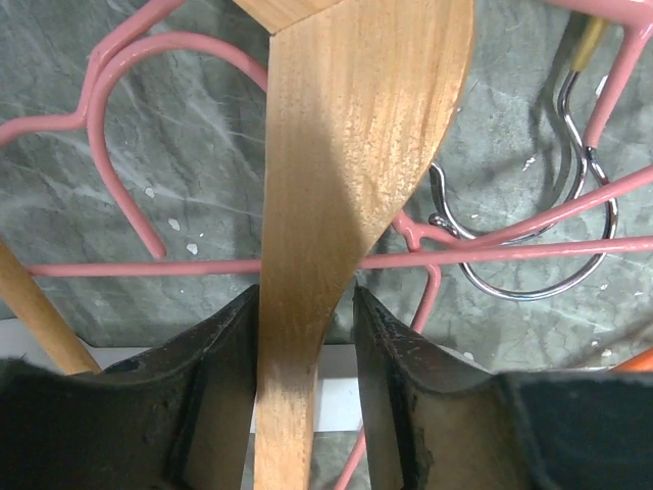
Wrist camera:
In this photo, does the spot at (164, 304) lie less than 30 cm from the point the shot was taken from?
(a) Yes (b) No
a

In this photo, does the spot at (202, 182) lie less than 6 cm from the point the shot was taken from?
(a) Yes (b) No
b

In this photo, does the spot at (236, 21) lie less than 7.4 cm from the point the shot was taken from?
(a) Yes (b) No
b

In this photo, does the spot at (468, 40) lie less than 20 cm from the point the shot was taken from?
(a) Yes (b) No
a

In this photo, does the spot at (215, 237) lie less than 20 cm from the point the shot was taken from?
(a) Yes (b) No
a

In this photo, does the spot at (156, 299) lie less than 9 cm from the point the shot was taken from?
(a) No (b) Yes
a

